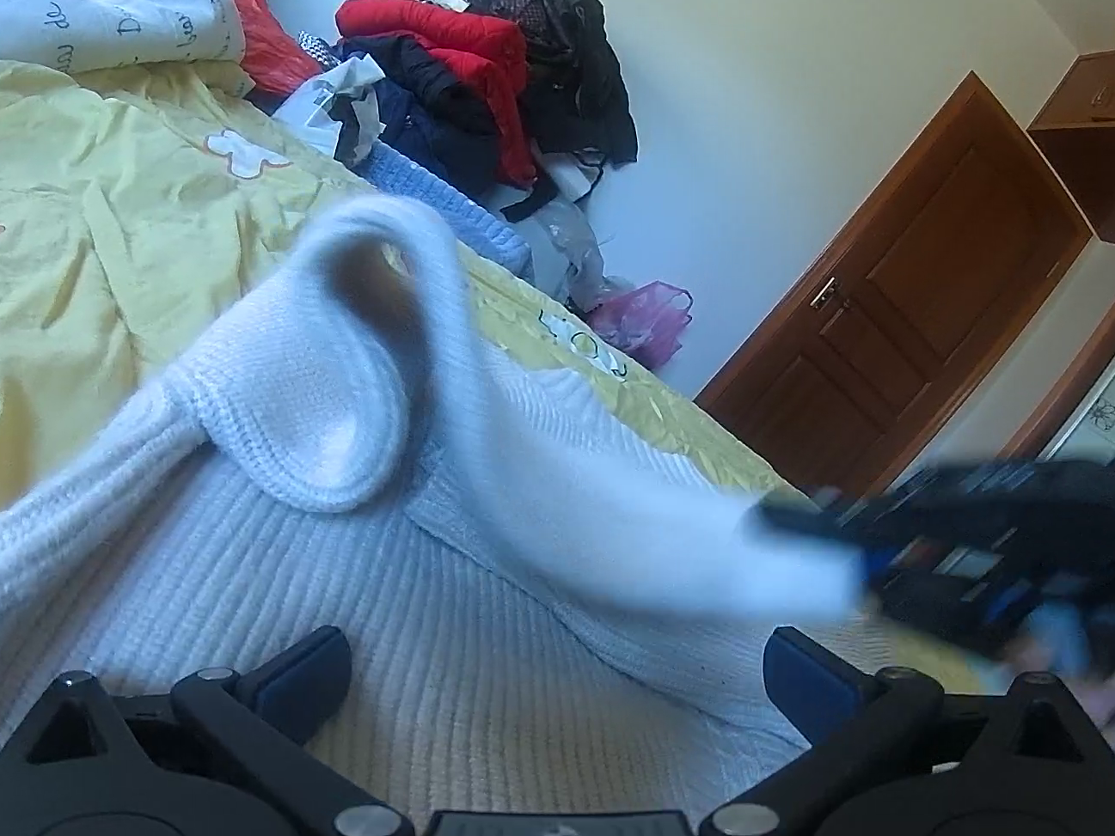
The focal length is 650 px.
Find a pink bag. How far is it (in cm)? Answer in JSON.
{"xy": [645, 320], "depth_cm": 192.8}
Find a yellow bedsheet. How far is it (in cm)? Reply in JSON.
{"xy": [67, 230], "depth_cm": 18.4}
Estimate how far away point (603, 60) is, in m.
1.616
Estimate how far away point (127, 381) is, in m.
0.160
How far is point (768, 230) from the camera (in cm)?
209.6
